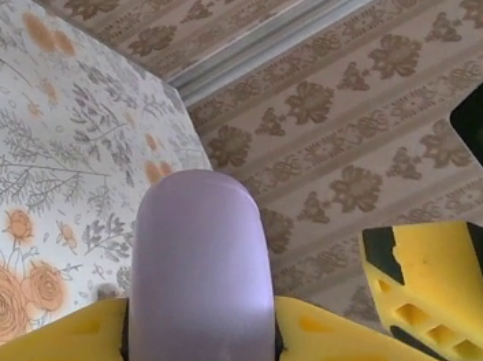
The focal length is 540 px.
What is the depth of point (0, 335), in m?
0.258
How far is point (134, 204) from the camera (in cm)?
46.6
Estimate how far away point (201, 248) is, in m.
0.071
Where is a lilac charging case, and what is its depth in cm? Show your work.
Pixel: (200, 297)
Opposite edges: (129, 315), (274, 315)
Size in the image = 274 - 129 = 145 px
Physical size ≈ 1.9 cm
Distance = focal length × physical size / size in the image = 540 × 1.9 / 145 = 7.1 cm
